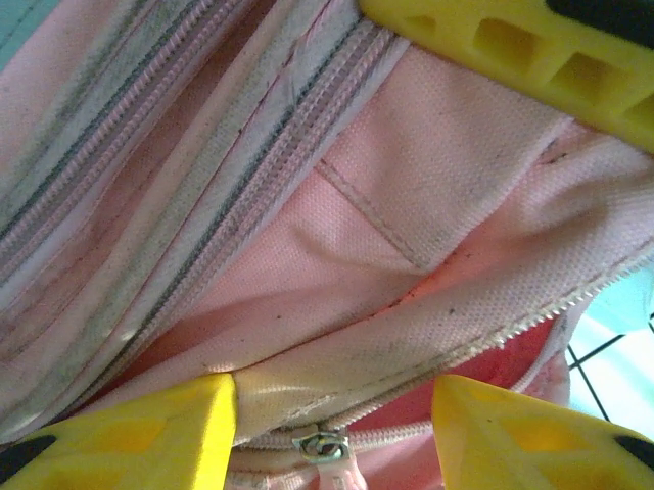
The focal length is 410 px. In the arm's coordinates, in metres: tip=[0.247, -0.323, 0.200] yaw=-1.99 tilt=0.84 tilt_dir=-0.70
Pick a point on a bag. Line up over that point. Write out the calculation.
Bag: pixel (264, 193)
Where the gripper would land: (331, 394)
Offset right in the image ≈ -0.021 m
Offset up in the image ≈ 0.038 m
Image right, in the arm's axes = (cos(yaw), sin(yaw)) = (cos(-1.99), sin(-1.99)) = (-0.407, -0.913)
Image up, in the arm's axes = (-sin(yaw), cos(yaw)) = (0.913, -0.407)
Move = offset right × image right + offset up × image up = -0.021 × (-0.407, -0.913) + 0.038 × (0.913, -0.407) = (0.043, 0.004) m
New position = tip + move = (0.247, -0.323) + (0.043, 0.004) = (0.290, -0.319) m
Distance to move = √(0.043² + 0.004²) = 0.043 m
Lined up before moving (within 0.02 m)? 0.043 ≥ 0.02, so no
